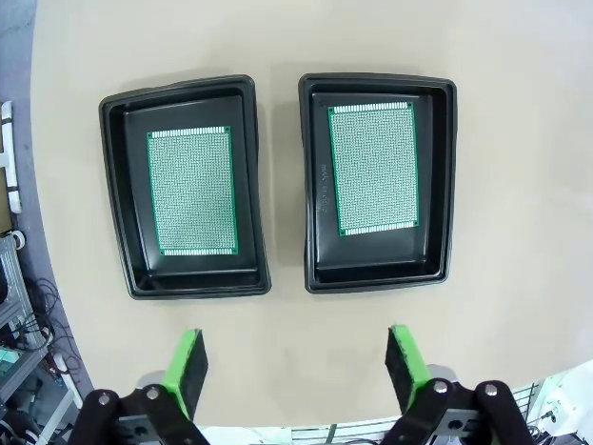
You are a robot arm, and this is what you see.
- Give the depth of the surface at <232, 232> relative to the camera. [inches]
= 12.5
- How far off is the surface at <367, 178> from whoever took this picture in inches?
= 12.2
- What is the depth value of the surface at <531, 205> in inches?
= 12.8
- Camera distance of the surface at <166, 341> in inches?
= 13.9
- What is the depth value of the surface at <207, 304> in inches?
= 13.4
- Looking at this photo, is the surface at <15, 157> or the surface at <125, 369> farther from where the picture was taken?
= surface at <15, 157>
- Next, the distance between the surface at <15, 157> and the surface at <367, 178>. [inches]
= 60.2
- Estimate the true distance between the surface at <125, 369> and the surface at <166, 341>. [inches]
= 3.3
